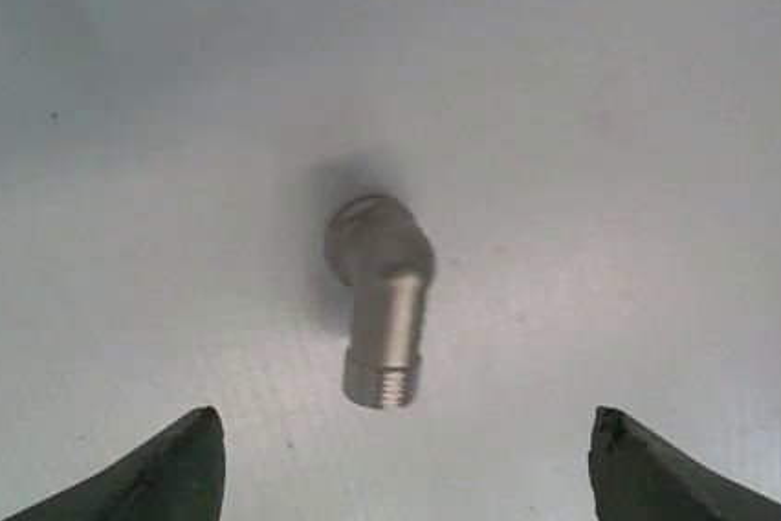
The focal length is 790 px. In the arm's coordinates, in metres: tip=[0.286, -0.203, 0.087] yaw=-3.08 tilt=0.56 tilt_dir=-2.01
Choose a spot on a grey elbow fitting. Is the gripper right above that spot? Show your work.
Grey elbow fitting: at (376, 243)
Going straight down, the gripper lands at: (346, 324)
Error right in the image ≈ 0.008 m
Error up in the image ≈ 0.021 m
Image right, in the arm's axes = (cos(yaw), sin(yaw)) = (cos(-3.08), sin(-3.08)) = (-0.998, -0.062)
Image up, in the arm's axes = (-sin(yaw), cos(yaw)) = (0.062, -0.998)
Move = error right × image right + error up × image up = 0.008 × (-0.998, -0.062) + 0.021 × (0.062, -0.998) = (-0.007, -0.021) m
New position = tip + move = (0.286, -0.203) + (-0.007, -0.021) = (0.279, -0.224) m
Length of the move = √((-0.007)² + (-0.021)²) = 0.022 m
Lined up (within 0.02 m)? 0.022 ≥ 0.02, so no
